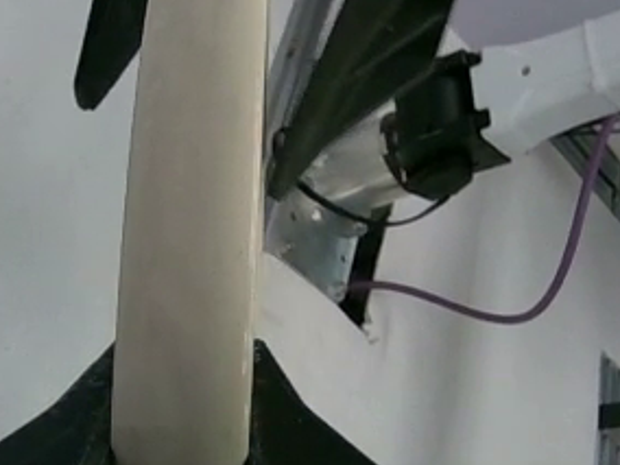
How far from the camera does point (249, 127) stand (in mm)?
96

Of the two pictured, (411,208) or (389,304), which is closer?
(389,304)

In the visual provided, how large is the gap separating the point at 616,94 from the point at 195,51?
1.631 feet

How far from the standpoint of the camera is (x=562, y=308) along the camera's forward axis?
3.171 ft

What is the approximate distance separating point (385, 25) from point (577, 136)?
3.026 feet

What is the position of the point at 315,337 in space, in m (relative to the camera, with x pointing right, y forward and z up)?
(0.003, 0.649, -0.080)

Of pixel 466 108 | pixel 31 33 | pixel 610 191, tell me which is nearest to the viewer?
pixel 31 33

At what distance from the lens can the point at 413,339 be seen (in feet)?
2.454

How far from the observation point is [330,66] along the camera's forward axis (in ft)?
0.780

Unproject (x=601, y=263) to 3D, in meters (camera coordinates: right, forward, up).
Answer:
(0.349, 1.068, -0.038)

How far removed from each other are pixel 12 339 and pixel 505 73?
35.8 cm

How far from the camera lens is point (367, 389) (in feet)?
2.243

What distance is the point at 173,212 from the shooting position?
0.298 ft

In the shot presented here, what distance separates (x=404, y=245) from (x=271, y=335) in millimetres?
206

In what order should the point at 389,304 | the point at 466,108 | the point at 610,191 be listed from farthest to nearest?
the point at 610,191
the point at 389,304
the point at 466,108

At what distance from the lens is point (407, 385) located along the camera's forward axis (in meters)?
0.723

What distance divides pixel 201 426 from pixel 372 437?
23.64 inches

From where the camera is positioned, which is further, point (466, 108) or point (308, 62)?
point (308, 62)

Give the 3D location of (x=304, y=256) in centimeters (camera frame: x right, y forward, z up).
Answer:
(-0.5, 65.7, -1.9)

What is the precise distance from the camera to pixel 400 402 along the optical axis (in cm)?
70.9

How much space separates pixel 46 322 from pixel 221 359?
0.422 meters

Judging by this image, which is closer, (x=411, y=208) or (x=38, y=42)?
(x=38, y=42)

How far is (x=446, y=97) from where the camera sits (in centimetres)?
59.8
